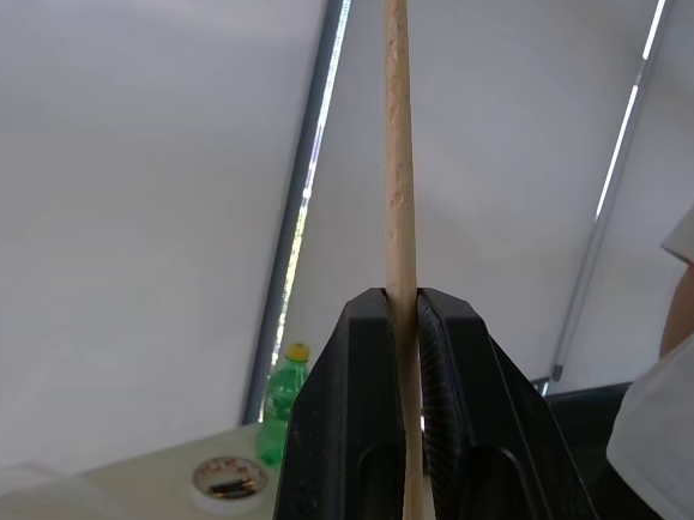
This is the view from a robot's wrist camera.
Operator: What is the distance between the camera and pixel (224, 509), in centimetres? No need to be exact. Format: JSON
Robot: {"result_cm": 49}
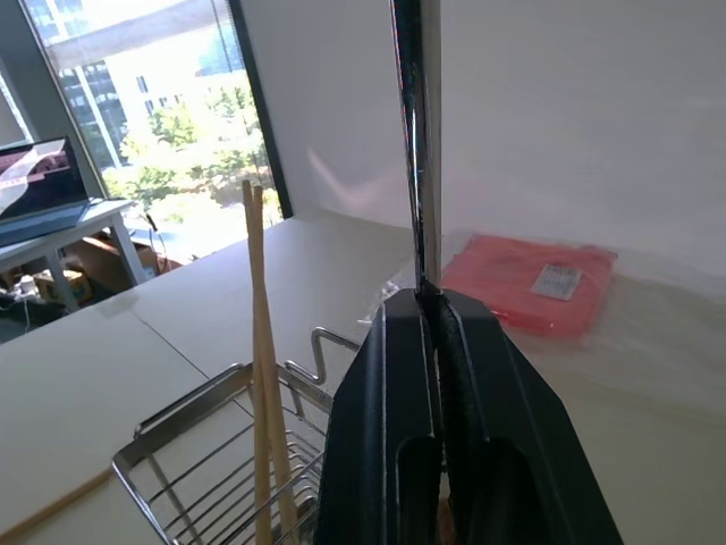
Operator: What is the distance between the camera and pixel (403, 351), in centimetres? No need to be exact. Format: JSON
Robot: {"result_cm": 7}
